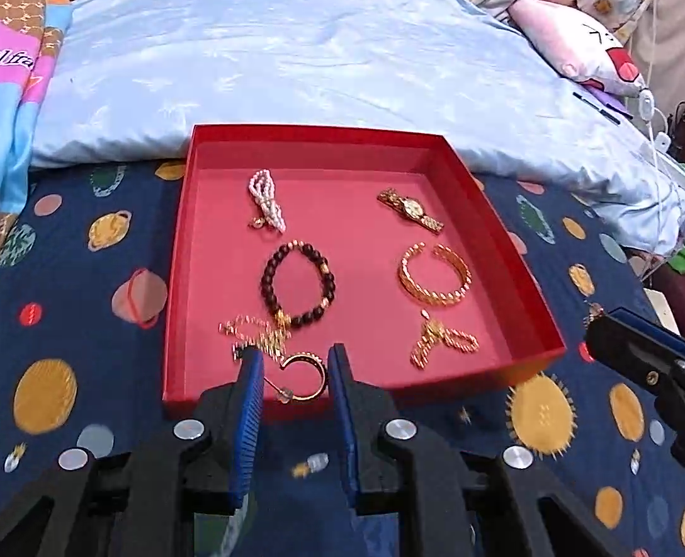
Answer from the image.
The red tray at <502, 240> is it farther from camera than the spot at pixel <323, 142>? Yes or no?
no

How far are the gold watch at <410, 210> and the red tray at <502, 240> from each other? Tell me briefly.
Somewhere around 8.8 centimetres.

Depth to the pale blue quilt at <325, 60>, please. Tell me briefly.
The pale blue quilt at <325, 60> sits about 46.0 centimetres away.

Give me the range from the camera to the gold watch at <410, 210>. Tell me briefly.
Roughly 33.8 centimetres from the viewpoint.

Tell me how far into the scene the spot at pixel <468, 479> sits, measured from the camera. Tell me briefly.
The depth is 7.2 centimetres.

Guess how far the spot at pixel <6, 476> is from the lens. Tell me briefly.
Estimated at 14.2 centimetres.

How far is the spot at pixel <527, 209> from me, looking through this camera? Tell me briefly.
Close to 40.0 centimetres.

